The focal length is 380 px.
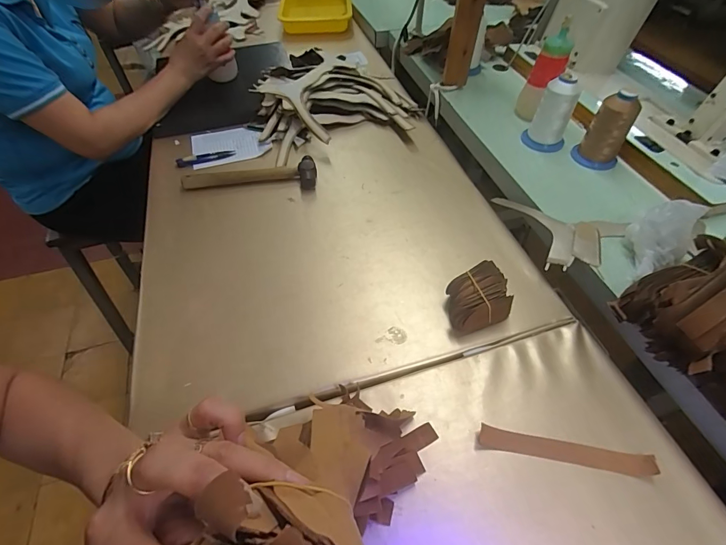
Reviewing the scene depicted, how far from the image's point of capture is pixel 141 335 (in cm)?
45.0

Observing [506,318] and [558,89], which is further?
[558,89]

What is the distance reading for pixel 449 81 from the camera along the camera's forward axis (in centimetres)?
72.5

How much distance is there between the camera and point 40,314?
1.19m

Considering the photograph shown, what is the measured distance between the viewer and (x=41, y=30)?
58.4 centimetres

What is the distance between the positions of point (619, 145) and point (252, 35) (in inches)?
33.31

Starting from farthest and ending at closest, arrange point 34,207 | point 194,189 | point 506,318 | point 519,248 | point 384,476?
point 34,207
point 194,189
point 519,248
point 506,318
point 384,476

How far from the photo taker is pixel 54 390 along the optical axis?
12.41 inches

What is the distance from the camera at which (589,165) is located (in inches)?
23.73

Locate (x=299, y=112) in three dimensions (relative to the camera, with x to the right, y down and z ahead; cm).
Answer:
(-11.4, -28.5, 66.9)

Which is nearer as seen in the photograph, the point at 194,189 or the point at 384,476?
the point at 384,476

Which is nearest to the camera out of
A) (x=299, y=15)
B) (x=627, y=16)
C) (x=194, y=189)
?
(x=194, y=189)

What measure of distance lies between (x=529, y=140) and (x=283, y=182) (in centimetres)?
41.8

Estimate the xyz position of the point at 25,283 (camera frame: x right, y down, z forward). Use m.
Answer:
(-1.137, 0.039, 1.266)

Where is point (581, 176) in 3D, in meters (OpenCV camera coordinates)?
(0.348, -0.152, 0.596)

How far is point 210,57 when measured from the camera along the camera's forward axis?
0.69m

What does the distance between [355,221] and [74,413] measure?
1.286ft

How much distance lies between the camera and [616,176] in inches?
23.23

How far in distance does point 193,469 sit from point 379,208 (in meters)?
0.48

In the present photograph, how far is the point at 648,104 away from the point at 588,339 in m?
0.57

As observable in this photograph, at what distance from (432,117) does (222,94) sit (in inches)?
16.45

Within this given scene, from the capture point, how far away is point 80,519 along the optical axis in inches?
37.11

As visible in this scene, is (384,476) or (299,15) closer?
(384,476)
